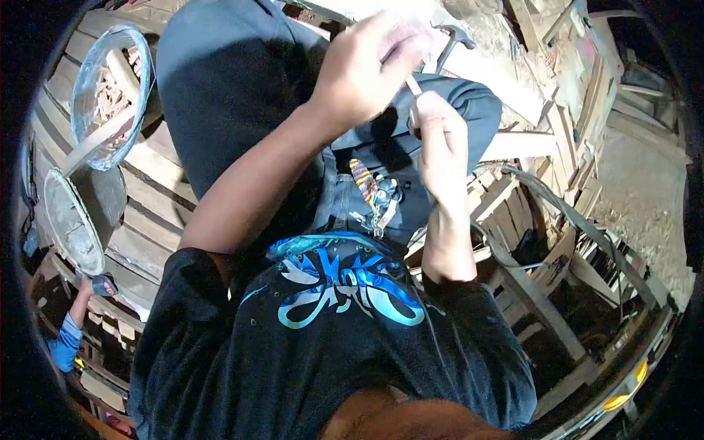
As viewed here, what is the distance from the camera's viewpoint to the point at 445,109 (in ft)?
0.599

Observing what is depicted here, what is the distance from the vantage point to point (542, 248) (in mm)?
1015

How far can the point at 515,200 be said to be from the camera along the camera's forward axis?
31.08 inches

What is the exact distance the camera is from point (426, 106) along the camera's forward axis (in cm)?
17.9

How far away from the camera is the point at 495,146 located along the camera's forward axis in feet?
2.325

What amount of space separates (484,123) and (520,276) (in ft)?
1.568

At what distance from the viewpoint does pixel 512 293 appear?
40.43 inches

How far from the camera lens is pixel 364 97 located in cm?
16.4

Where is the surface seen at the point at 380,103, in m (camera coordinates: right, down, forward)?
(0.018, -0.098, 0.177)

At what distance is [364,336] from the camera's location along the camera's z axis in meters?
0.196

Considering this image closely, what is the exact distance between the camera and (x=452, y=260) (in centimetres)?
29.4

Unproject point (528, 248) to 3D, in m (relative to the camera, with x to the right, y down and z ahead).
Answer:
(0.949, 0.185, 0.994)

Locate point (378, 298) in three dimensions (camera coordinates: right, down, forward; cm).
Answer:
(2.0, 8.8, 22.7)
